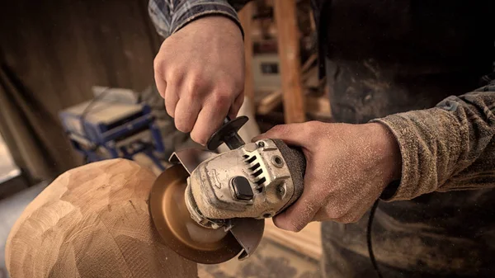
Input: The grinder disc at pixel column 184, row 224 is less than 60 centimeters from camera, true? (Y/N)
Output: Y.
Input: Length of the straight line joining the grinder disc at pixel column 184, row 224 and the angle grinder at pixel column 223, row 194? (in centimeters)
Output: 11.7 centimeters.
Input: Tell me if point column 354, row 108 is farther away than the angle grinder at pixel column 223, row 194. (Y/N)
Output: Y.
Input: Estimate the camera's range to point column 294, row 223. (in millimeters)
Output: 393 millimeters.
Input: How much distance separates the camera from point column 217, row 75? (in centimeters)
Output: 44.5 centimeters.
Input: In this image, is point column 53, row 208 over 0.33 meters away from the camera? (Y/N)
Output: Y.
